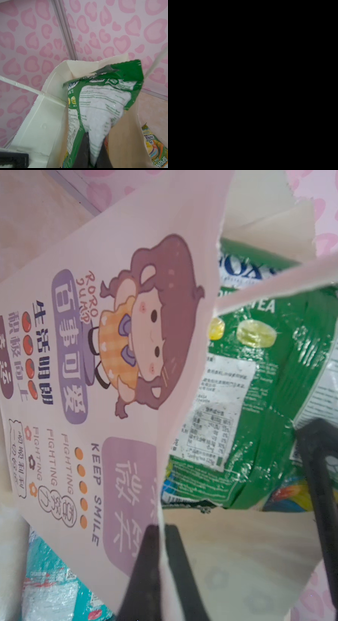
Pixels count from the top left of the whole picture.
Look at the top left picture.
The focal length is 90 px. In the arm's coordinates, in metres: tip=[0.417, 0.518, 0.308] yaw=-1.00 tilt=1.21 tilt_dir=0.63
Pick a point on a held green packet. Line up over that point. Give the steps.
Held green packet: pixel (103, 104)
Spot straight below the gripper: (90, 138)
Gap right in the image ≈ 0.015 m
Gap up in the image ≈ 0.014 m
Image right, in the arm's axes = (cos(yaw), sin(yaw)) = (cos(-1.00), sin(-1.00)) = (0.540, -0.841)
Image up, in the arm's axes = (-sin(yaw), cos(yaw)) = (0.841, 0.540)
Move = gap right × image right + gap up × image up = 0.015 × (0.540, -0.841) + 0.014 × (0.841, 0.540) = (0.020, -0.005) m
New position = tip + move = (0.417, 0.518) + (0.020, -0.005) = (0.437, 0.513) m
Distance to move = √(0.020² + (-0.005)²) = 0.021 m
Lined up to begin with (within 0.02 m)? 0.021 ≥ 0.02, so no
